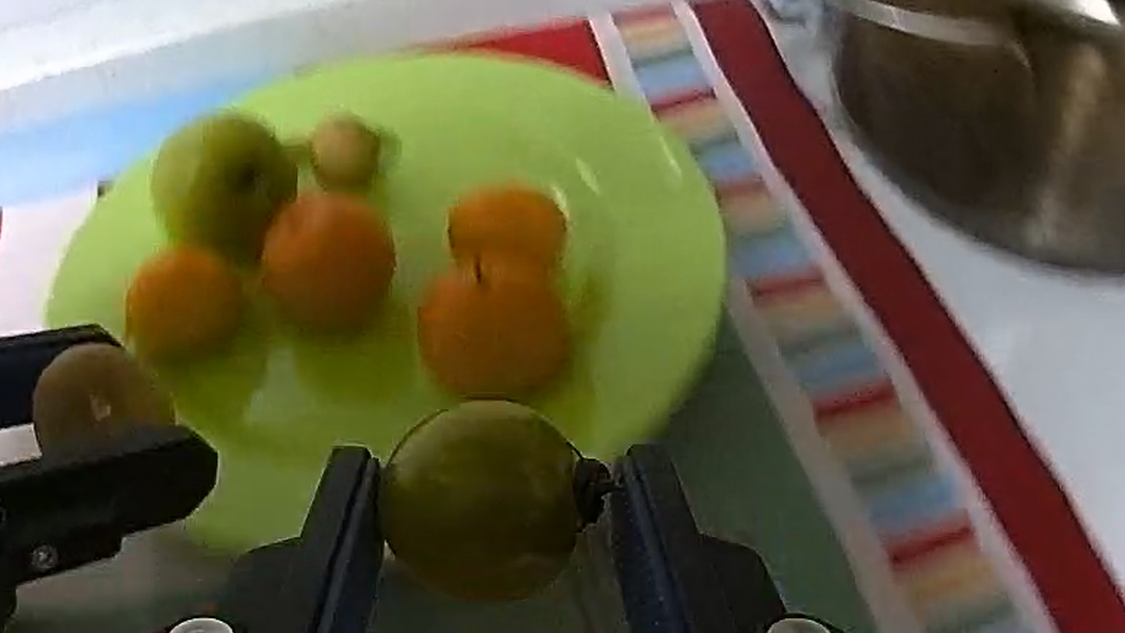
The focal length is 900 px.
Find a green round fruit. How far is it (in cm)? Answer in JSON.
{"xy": [481, 503], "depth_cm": 10.8}
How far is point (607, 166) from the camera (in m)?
0.304
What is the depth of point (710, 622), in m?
0.079
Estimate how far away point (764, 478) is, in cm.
22.4
